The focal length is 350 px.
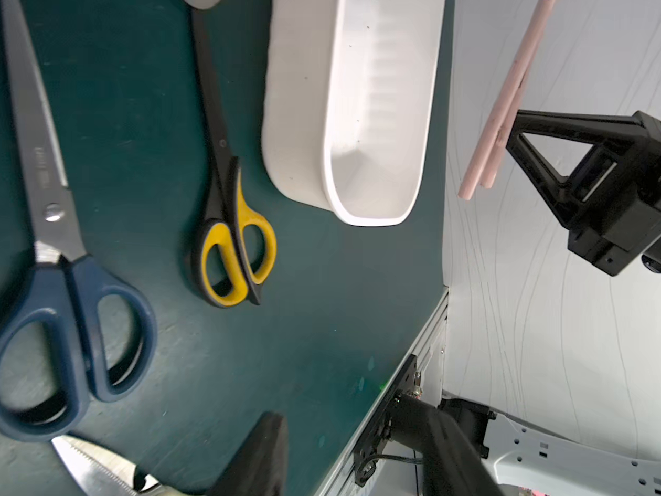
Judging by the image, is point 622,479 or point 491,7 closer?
point 622,479

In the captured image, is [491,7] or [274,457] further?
[491,7]

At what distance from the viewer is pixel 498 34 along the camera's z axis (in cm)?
53.1

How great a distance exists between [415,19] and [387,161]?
4.82 inches

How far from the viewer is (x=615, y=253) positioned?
19.6 cm

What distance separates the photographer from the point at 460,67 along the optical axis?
1.886 ft

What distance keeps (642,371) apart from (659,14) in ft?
1.710

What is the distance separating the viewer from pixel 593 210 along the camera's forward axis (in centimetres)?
20.7

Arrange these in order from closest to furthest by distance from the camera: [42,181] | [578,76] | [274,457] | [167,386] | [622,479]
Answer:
[274,457] < [42,181] < [167,386] < [622,479] < [578,76]

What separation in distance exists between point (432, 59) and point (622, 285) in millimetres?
504

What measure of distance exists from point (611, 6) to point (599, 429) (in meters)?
0.682

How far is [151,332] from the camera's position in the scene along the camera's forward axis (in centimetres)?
19.1

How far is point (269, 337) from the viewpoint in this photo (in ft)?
0.921

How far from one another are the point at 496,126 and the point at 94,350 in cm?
23.1

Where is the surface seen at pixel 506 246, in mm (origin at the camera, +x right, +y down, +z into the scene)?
(329, -3, 631)

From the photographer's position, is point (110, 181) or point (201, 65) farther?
point (201, 65)

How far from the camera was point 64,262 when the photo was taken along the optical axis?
158 millimetres

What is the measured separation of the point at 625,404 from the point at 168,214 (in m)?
0.797

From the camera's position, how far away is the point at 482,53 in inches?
21.68

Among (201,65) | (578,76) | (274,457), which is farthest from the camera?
(578,76)

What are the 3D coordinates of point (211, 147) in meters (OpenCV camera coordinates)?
(-0.067, -0.054, 0.206)

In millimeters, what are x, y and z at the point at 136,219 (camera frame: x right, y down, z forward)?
(-95, -14, 183)

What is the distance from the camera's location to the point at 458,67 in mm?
576
